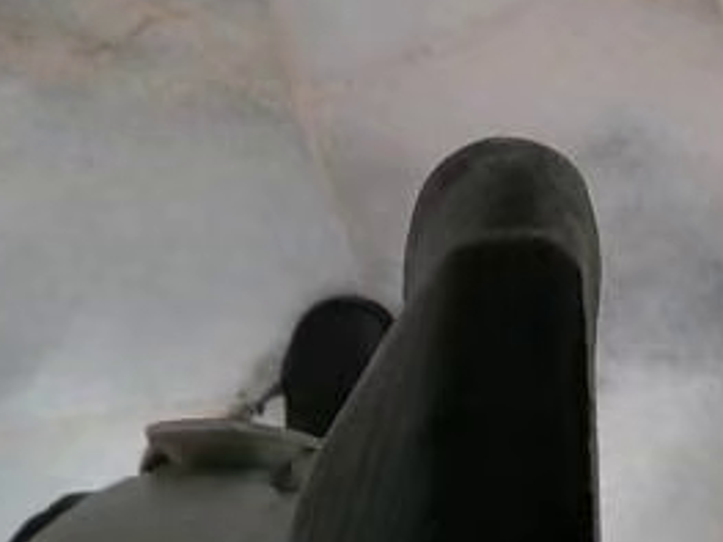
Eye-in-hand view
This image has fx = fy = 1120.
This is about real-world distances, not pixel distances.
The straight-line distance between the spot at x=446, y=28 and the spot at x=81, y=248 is 24.3cm.
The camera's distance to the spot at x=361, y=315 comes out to 64.5cm.
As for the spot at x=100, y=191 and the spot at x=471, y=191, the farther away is the spot at x=100, y=191.
